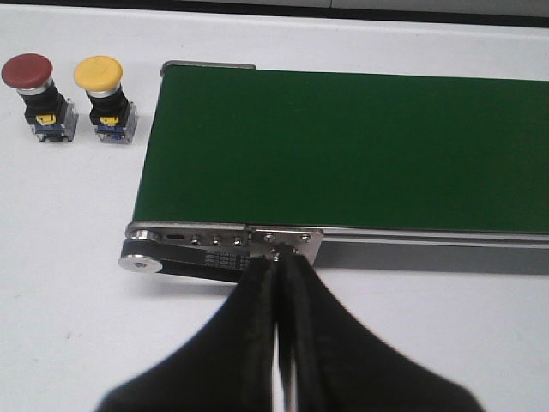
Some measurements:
Operator: To keep a napkin apart from the yellow button at <98, 73>, which side of the photo, left or right, should it be placed on?
Robot: right
Operator: If the image is split into two equal columns numbered 0 and 1 from the right, which holds the yellow button at <98, 73>, column 0 or column 1?
Robot: column 1
Operator: For a person standing where the camera is and facing the same way, which hand, right or left, is farther from the red button at <27, 70>?
Robot: right
